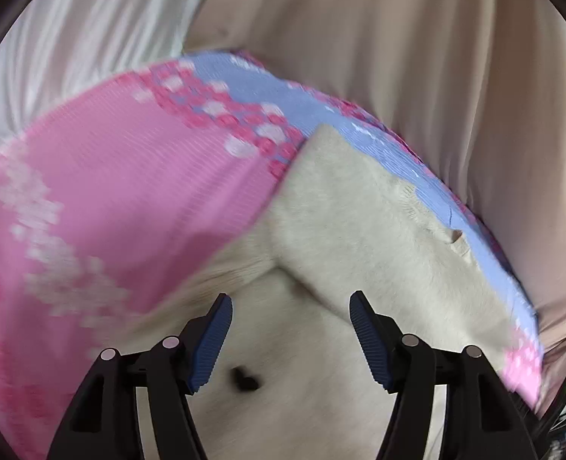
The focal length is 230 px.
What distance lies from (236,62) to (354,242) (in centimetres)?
40.5

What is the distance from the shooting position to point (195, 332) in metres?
0.080

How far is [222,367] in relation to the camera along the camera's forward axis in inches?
4.89

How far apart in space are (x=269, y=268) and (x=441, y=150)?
490 millimetres

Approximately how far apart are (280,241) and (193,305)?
0.276ft

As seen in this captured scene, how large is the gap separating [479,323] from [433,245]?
16.9cm

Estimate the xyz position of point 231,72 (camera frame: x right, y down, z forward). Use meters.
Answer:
(-0.093, -0.283, 0.340)

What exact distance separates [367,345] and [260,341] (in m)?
0.080

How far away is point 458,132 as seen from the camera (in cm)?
34.9

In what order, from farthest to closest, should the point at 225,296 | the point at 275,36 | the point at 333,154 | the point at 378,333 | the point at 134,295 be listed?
the point at 275,36 > the point at 333,154 > the point at 134,295 > the point at 225,296 > the point at 378,333

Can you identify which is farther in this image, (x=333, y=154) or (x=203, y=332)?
(x=333, y=154)

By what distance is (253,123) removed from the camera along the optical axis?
0.915ft

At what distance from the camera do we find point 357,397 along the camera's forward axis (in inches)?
5.75

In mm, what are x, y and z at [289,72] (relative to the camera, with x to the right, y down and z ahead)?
(13, -363, 446)

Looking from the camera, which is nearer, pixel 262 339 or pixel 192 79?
pixel 262 339

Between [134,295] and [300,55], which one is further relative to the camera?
[300,55]

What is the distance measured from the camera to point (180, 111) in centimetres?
24.8

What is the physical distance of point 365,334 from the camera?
0.298ft

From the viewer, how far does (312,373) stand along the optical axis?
0.145m

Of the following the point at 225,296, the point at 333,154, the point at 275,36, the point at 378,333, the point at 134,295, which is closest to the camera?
the point at 378,333

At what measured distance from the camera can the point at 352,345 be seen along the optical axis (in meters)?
0.169

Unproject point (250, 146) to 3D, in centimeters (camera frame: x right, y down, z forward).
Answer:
(-3.8, -9.6, 25.3)

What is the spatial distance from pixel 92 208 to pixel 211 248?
11.9 cm
